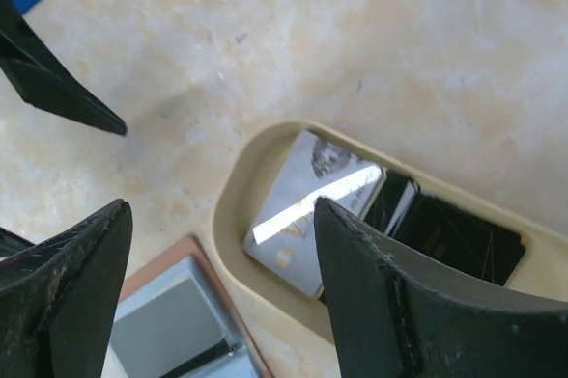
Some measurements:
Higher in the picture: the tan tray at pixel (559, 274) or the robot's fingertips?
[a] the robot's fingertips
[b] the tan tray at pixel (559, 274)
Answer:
a
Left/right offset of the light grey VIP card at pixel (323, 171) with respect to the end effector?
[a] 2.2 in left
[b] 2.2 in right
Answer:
b
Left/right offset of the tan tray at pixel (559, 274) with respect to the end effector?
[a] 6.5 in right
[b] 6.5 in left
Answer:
a
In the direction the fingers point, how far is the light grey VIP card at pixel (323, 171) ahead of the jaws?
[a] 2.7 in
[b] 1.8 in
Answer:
a
